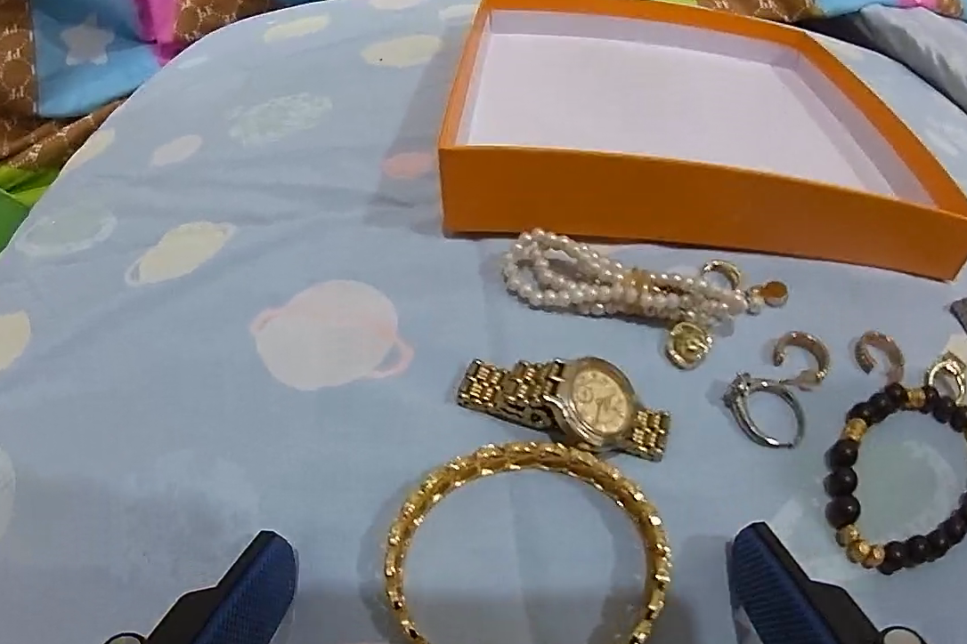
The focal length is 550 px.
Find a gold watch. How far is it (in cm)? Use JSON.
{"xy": [585, 398], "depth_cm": 12.6}
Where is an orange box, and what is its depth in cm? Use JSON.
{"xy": [599, 117], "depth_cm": 22.4}
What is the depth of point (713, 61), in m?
0.279
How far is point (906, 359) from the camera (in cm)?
14.6
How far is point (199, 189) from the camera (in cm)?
19.5
